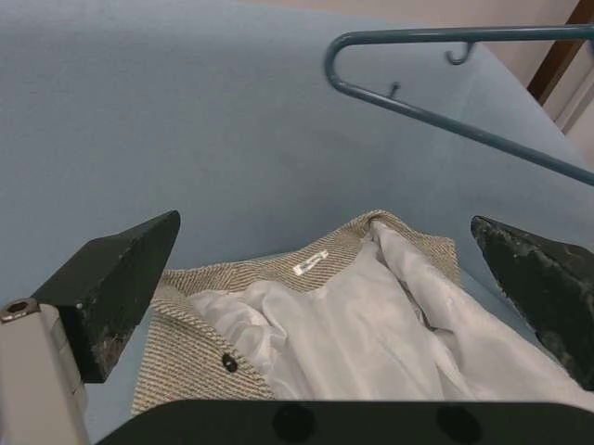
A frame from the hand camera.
[request] which is nearer, the jacket seen at [371, 334] or point [217, 342]
[reply] Between the jacket seen at [371, 334] and point [217, 342], the one that comes first in depth is point [217, 342].
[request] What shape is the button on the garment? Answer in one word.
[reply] Round
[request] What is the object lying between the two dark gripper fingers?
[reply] A tan woven jacket with white lining
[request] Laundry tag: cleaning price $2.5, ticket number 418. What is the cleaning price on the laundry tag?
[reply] $2.5
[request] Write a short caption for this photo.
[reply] Gripper above a lined woven garment
